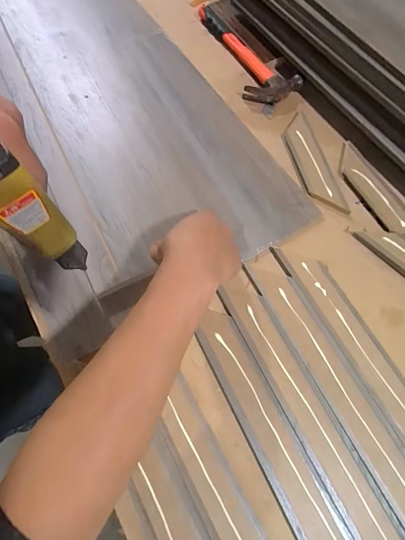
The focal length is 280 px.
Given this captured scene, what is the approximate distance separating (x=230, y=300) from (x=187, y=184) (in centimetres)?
16.9

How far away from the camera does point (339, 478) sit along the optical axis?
269 millimetres

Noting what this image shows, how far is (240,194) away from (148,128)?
17.2cm

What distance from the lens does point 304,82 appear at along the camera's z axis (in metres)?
0.457

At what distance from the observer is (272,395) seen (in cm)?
29.7

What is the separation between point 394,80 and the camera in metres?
0.366

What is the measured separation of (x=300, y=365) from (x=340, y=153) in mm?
326

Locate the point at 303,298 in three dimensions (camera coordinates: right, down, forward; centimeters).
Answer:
(12.2, 3.4, 33.9)

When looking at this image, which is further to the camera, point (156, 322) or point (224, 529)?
point (224, 529)

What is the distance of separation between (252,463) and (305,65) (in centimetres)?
56.1

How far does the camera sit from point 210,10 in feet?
1.668

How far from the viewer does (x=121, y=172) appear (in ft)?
1.241

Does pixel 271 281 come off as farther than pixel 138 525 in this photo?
Yes

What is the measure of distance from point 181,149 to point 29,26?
0.352 m

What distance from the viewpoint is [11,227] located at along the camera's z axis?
19.8 centimetres

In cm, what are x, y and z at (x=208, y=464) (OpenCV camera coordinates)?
(0.5, 18.9, 27.1)

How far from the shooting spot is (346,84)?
412 mm

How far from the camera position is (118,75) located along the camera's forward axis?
442 mm

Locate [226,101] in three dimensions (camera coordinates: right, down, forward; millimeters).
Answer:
(40, -280, 464)

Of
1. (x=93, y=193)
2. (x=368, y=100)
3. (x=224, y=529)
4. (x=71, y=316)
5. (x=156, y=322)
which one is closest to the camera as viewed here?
(x=156, y=322)

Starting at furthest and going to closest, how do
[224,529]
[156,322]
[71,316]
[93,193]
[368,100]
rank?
[368,100] → [93,193] → [71,316] → [224,529] → [156,322]

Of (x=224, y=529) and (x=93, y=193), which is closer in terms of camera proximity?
(x=224, y=529)

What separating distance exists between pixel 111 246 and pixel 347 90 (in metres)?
0.411
